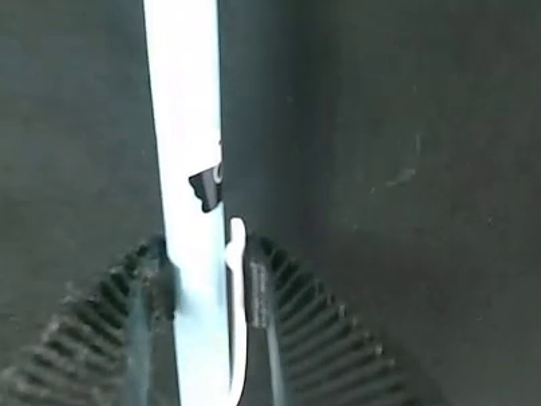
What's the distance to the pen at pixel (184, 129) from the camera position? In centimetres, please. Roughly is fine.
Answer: Depth: 11 centimetres.
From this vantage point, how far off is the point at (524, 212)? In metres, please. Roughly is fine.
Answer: That's 0.17 metres.
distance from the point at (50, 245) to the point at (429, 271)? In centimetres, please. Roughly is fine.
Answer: My estimate is 10 centimetres.
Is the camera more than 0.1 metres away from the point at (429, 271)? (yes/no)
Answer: Yes.
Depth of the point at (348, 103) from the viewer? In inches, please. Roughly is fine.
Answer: I'd estimate 6 inches.
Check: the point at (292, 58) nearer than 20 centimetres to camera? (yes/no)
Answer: Yes.
